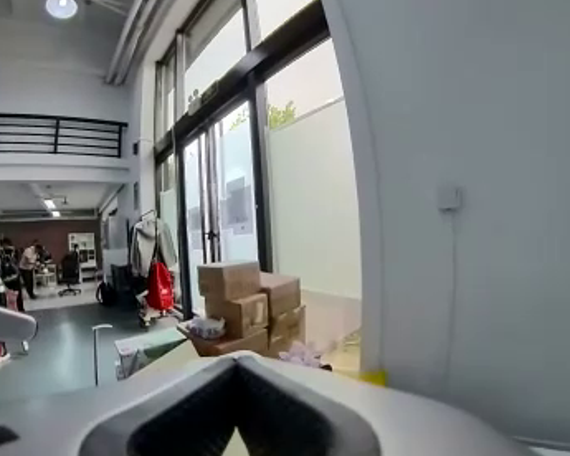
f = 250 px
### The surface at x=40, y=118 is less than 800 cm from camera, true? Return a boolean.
true

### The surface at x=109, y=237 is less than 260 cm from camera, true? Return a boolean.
false

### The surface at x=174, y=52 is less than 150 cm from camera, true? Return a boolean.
false

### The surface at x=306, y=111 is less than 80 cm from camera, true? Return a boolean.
false

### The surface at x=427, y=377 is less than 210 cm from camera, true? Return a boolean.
true

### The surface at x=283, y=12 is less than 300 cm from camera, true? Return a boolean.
true

